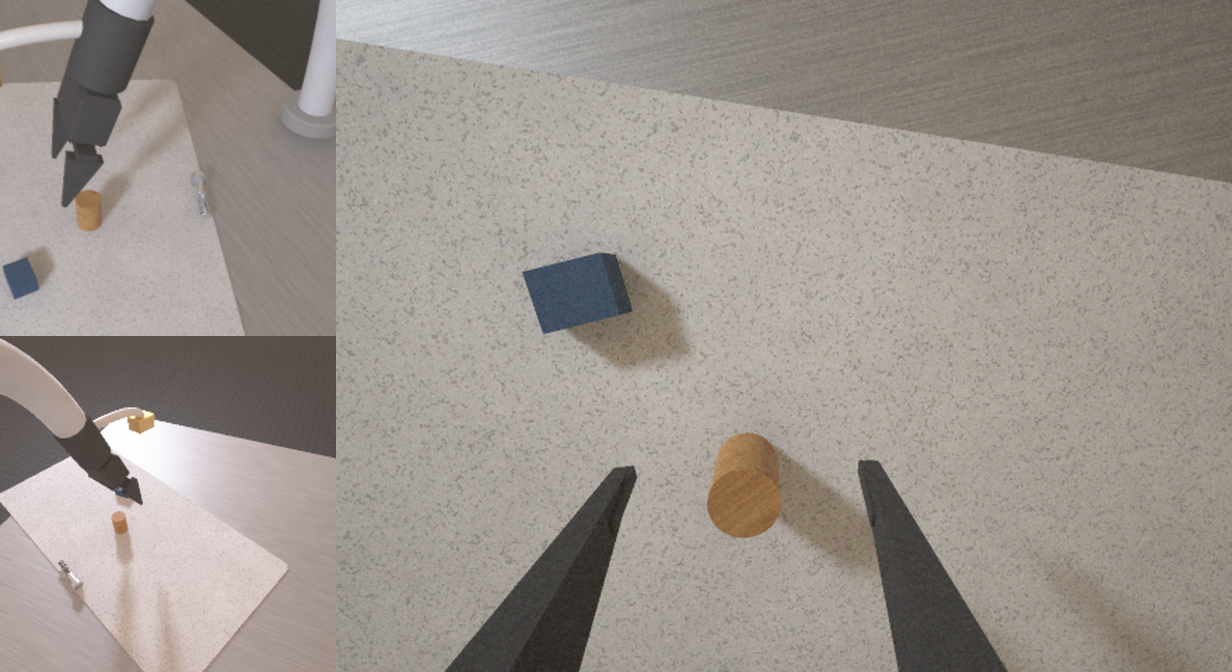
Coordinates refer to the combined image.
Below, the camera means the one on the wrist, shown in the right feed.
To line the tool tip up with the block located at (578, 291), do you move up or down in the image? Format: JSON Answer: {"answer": "up"}
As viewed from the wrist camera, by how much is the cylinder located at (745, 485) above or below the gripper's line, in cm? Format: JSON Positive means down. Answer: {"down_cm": 3.0}
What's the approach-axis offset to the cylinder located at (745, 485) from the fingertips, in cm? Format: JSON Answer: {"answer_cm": 2.1}
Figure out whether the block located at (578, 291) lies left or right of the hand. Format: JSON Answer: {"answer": "left"}
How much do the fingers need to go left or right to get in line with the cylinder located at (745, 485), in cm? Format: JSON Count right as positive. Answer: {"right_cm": -0.3}
